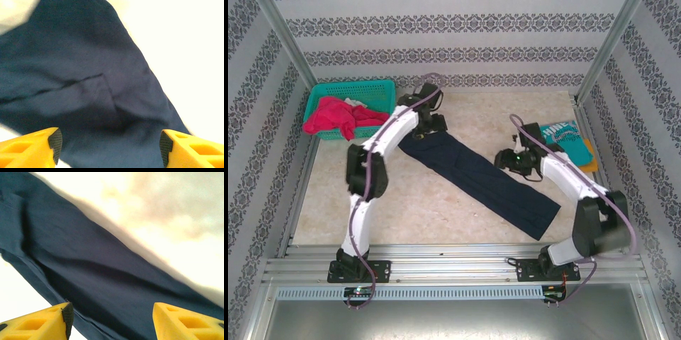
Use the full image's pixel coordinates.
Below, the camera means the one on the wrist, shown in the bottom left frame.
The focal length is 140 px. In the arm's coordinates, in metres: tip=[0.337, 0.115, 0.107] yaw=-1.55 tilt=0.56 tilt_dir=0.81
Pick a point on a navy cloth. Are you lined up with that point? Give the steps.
Navy cloth: at (91, 273)
Spot straight below the gripper: (141, 280)
Gap right in the picture ≈ -0.072 m
Gap up in the picture ≈ 0.004 m
Picture right, in the arm's axes = (cos(yaw), sin(yaw)) = (cos(-1.55), sin(-1.55)) = (0.021, -1.000)
Picture up, in the arm's axes = (-sin(yaw), cos(yaw)) = (1.000, 0.021)
Move = gap right × picture right + gap up × picture up = -0.072 × (0.021, -1.000) + 0.004 × (1.000, 0.021) = (0.002, 0.072) m
Goal = tip + move = (0.337, 0.115) + (0.002, 0.072) = (0.339, 0.187) m
Distance to move = √(0.002² + 0.072²) = 0.072 m
Lined up (within 0.02 m)? 0.072 ≥ 0.02, so no
